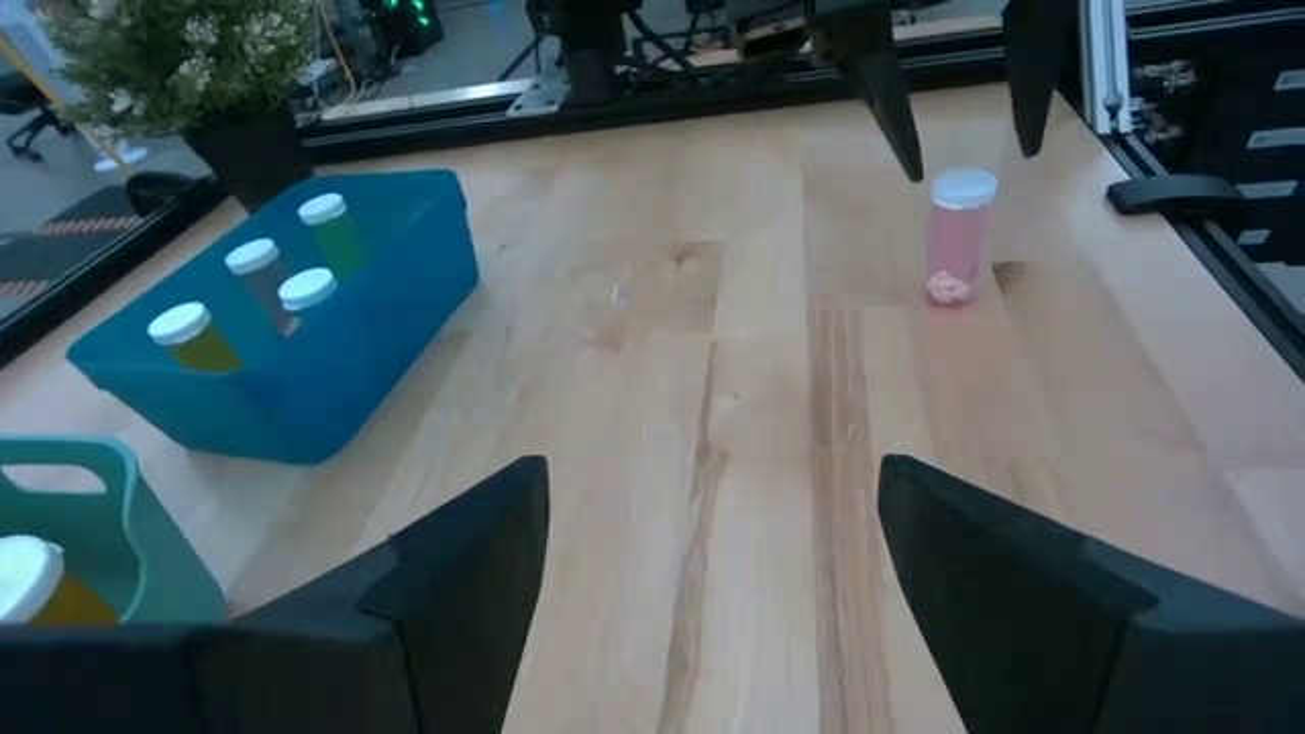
Query: If someone accidentally deleted half the image and the pink translucent bottle seen at column 963, row 184 survived, which half went, left or right?
Result: left
Query: Which image direction, right or left, takes a centred tool toward the blue bin seen at column 278, row 410?
Result: left
Query: Is it a mistake to think the pink translucent bottle seen at column 963, row 184 is smaller in real life than the blue bin seen at column 278, row 410?
Result: no
